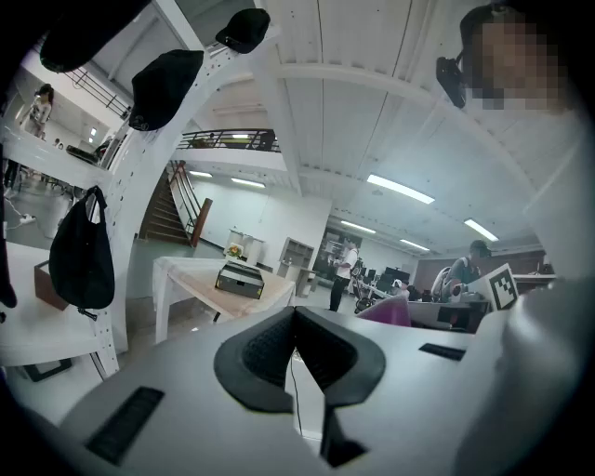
direct distance the box at 241,278–pixel 372,291:
422cm
distance camera to the box at 241,278:
60cm
depth reading for pixel 401,291:
282cm
pixel 399,253 compared to pixel 258,287, nearer:
pixel 258,287
straight-line distance pixel 263,209 to pixel 218,158:
201cm
farther object (pixel 249,184 | pixel 218,158):
pixel 249,184
lens-to-pixel 263,209 distance:
430cm
